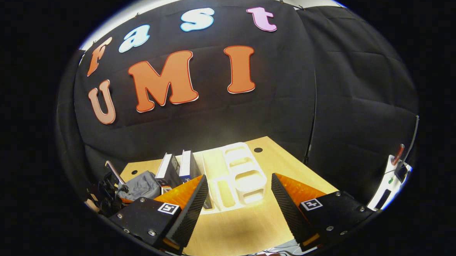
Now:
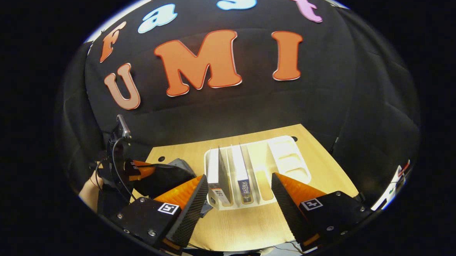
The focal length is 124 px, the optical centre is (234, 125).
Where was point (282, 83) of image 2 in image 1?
[238, 95]
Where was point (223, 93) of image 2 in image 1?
[185, 108]
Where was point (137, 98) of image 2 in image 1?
[113, 113]
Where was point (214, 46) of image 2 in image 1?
[174, 66]
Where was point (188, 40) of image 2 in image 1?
[154, 61]
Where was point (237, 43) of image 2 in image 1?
[193, 62]
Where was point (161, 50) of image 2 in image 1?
[133, 69]
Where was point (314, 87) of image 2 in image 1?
[272, 97]
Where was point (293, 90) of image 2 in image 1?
[250, 102]
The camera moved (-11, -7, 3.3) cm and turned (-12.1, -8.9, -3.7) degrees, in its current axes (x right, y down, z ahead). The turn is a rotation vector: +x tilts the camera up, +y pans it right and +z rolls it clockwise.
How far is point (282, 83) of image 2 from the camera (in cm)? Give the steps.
In image 1: (238, 95)
Lens distortion: too large to triangulate
Depth by eye ≈ 57.1 cm
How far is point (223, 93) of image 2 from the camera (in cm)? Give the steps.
In image 1: (185, 108)
Lens distortion: too large to triangulate
Depth by eye ≈ 59.0 cm
